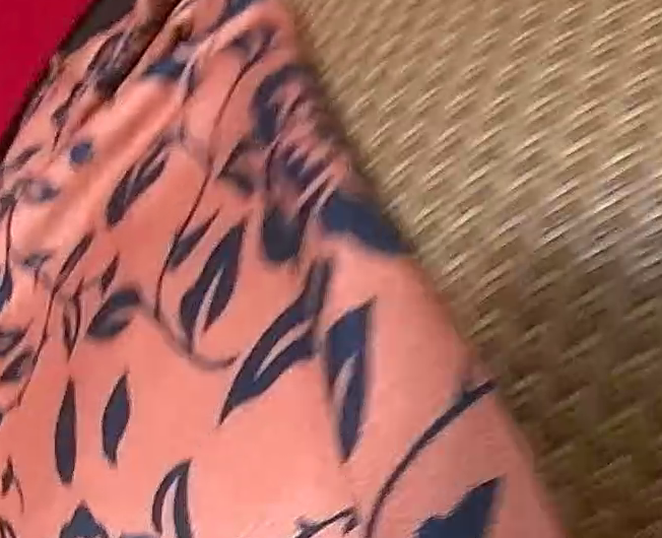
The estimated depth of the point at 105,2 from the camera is 0.407 m.
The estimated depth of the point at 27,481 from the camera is 0.206 m.
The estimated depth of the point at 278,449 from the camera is 0.137 m.
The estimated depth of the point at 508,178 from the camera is 0.139 m.
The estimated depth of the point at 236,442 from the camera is 0.146 m.
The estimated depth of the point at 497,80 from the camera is 0.158 m.
